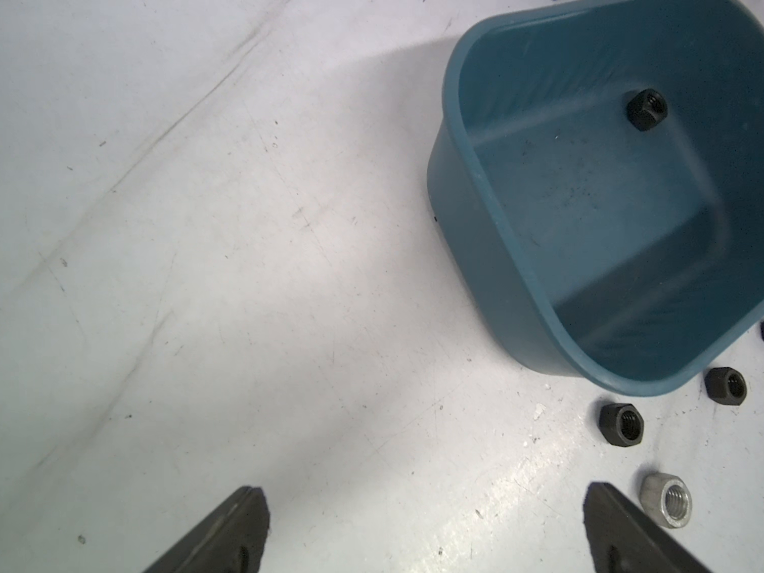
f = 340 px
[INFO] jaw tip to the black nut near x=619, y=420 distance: 14.9 cm
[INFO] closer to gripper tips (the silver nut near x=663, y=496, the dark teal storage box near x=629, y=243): the silver nut
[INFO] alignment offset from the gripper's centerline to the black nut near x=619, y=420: right: 11.6 cm and down: 5.2 cm
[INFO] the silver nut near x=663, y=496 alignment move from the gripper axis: right: 14.0 cm and down: 8.6 cm
